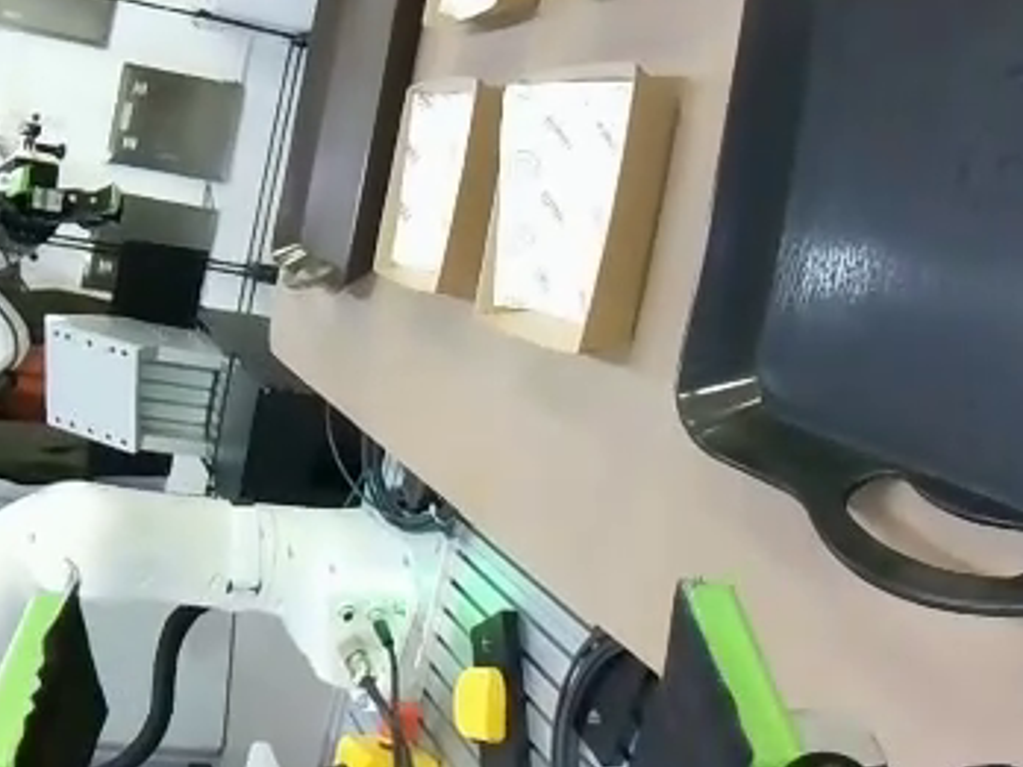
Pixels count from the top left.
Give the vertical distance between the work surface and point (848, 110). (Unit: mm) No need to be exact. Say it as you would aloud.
Zero millimetres
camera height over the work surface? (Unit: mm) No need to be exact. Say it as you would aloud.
Two hundred eighty-five millimetres
